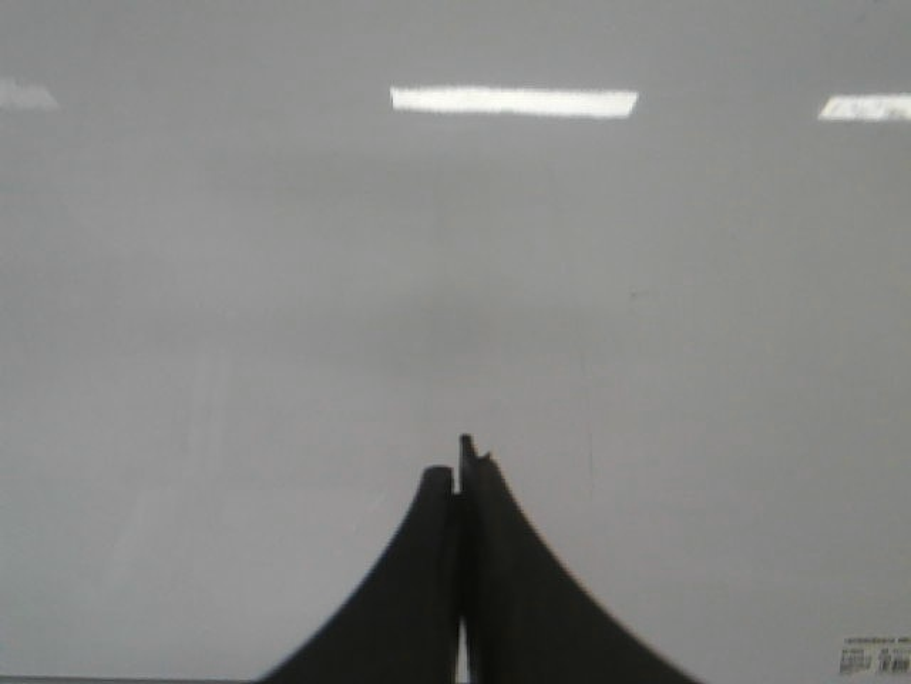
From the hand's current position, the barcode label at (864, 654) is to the right.
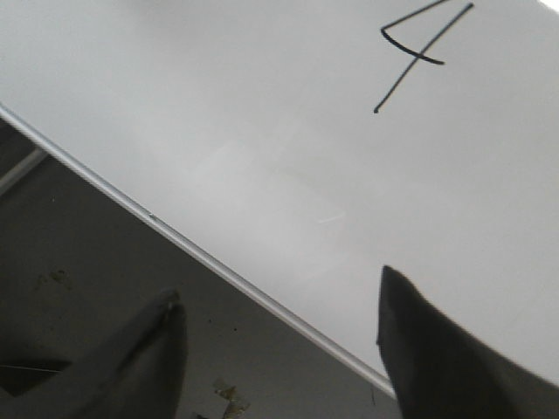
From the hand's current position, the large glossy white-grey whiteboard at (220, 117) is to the left.
